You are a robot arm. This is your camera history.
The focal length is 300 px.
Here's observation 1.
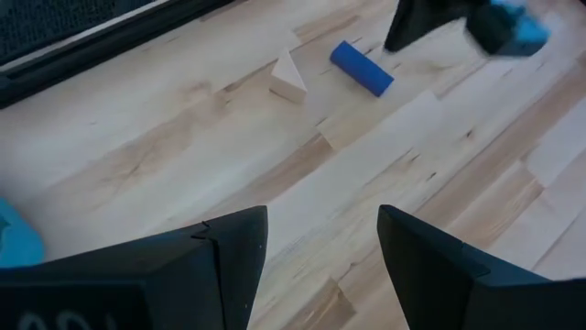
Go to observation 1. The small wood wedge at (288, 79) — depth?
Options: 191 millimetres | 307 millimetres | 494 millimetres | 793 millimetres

307 millimetres

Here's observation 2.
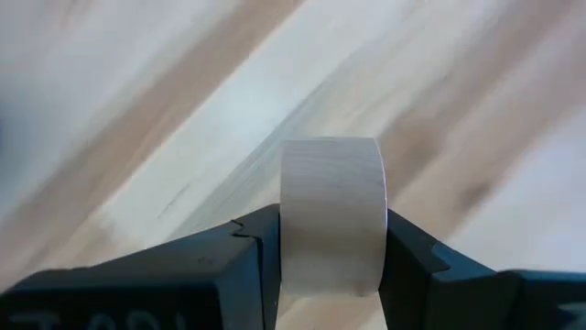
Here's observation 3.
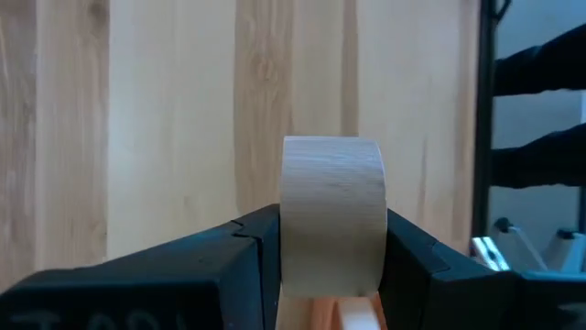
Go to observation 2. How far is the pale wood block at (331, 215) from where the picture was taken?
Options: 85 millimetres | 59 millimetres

85 millimetres

